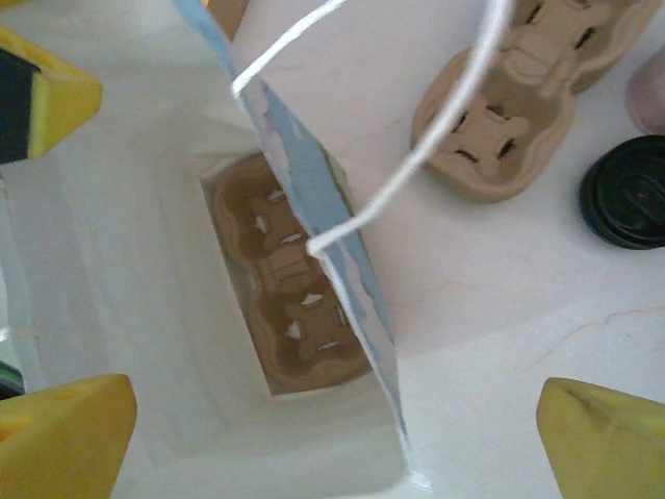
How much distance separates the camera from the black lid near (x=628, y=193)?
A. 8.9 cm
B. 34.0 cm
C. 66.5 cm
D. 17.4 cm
B
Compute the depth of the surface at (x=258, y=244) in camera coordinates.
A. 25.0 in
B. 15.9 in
B
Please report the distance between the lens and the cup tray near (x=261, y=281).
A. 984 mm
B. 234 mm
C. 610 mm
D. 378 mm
D
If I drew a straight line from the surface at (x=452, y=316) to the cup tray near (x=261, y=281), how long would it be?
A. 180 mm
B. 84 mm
A
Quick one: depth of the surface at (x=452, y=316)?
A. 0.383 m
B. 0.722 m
A
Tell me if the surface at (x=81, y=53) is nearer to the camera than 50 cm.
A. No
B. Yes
B
